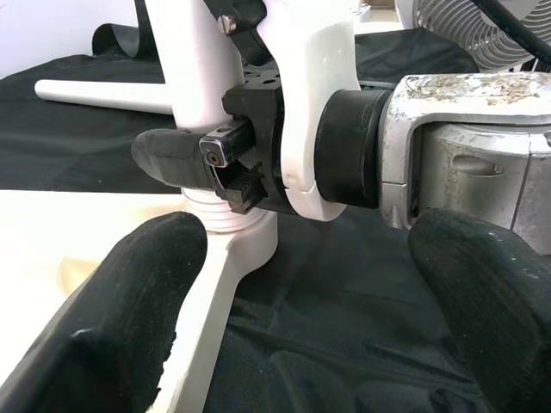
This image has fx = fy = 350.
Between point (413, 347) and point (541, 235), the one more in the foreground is point (541, 235).
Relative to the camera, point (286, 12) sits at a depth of 10 cm.
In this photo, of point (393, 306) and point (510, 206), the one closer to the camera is point (510, 206).
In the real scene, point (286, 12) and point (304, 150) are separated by 4 cm, point to point.
